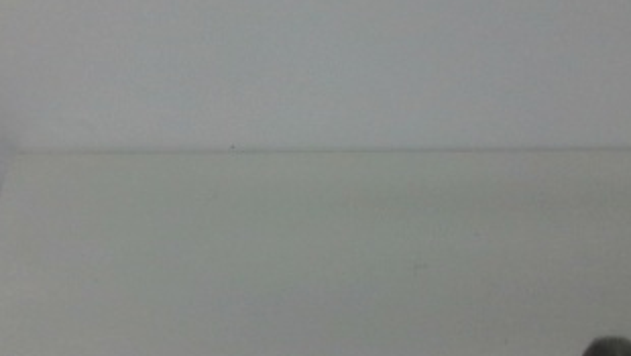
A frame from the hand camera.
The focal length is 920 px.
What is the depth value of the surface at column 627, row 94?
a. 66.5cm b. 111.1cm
a.
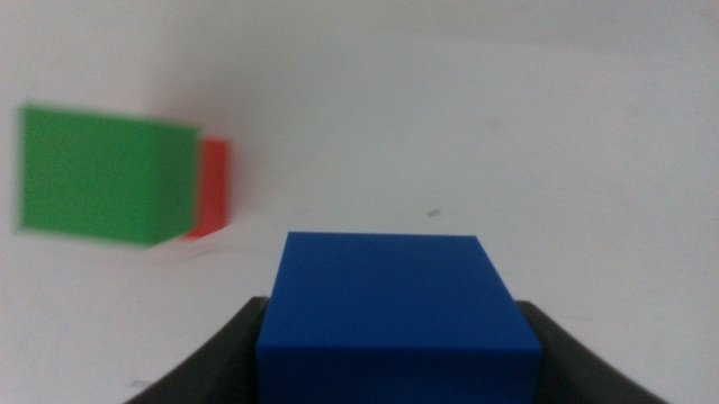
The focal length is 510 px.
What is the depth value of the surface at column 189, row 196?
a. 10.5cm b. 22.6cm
b.
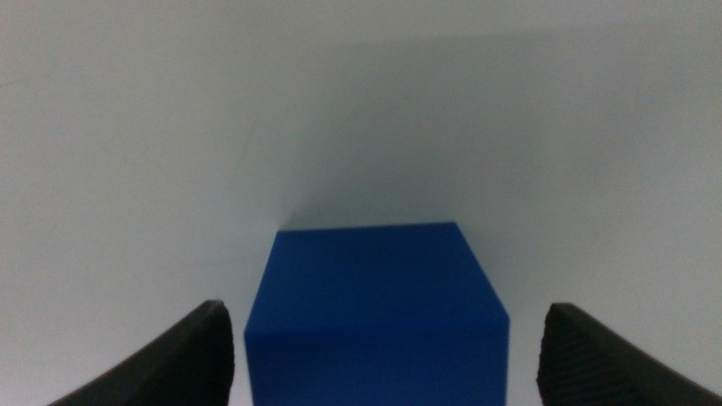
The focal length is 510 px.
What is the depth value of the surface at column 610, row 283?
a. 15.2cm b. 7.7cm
a.
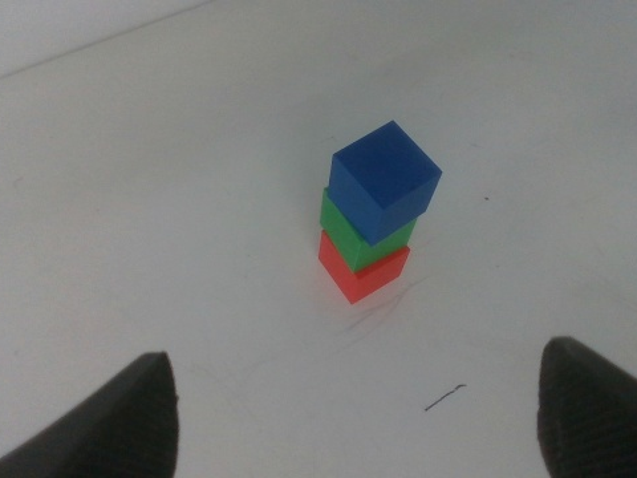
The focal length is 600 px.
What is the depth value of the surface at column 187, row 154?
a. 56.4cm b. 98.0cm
a.
